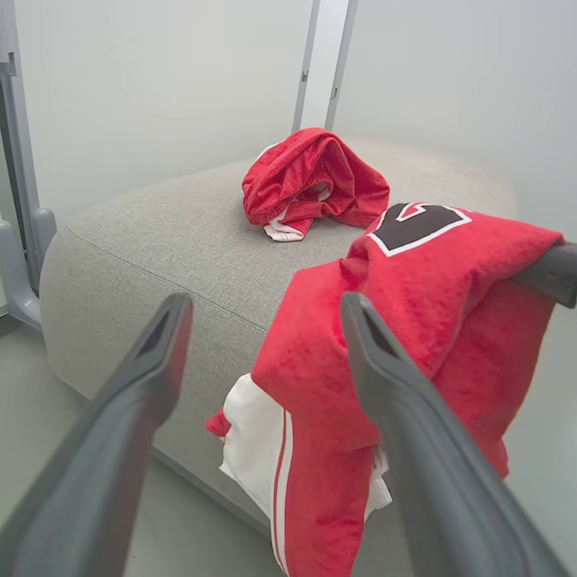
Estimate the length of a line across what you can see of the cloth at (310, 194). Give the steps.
Physical size ≈ 13.0 cm
Opposite edges: (273, 239), (350, 149)
Size in pixels = √((350 − 273)² + (239 − 149)²) = 118 px
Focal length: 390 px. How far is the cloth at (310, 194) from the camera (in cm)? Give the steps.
Distance = focal length × physical size ÷ size in pixels = 390 × 13.0 ÷ 118 = 43.0 cm
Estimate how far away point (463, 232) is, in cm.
18.0
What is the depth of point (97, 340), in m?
0.452
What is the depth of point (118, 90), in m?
0.769
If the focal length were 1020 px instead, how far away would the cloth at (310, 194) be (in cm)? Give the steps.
Distance = focal length × physical size ÷ size in pixels = 1020 × 13.0 ÷ 118 = 112.4 cm
